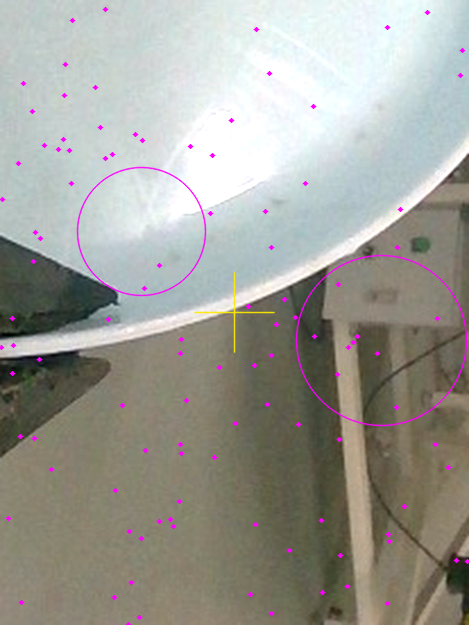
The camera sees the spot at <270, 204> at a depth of twelve centimetres.
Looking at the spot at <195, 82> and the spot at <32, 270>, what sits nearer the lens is the spot at <32, 270>.
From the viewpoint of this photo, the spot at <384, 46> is thirteen centimetres away.
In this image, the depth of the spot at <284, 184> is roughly twelve centimetres.
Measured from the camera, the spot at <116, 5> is twelve centimetres away.
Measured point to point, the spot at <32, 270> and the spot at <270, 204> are four centimetres apart.
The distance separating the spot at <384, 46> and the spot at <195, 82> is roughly three centimetres.
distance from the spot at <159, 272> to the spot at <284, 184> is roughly two centimetres
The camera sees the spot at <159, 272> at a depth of eleven centimetres.
